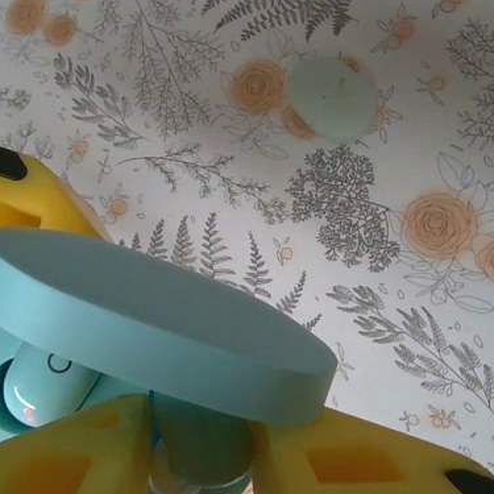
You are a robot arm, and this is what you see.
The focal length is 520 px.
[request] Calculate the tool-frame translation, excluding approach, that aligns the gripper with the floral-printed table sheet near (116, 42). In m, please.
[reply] 0.057 m left and 0.027 m up should do it.
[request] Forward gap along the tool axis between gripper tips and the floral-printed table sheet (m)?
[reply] The floral-printed table sheet: 0.350 m.
